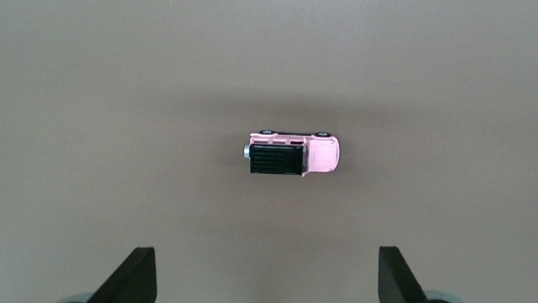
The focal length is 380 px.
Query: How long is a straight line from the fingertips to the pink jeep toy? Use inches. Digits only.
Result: 13.4
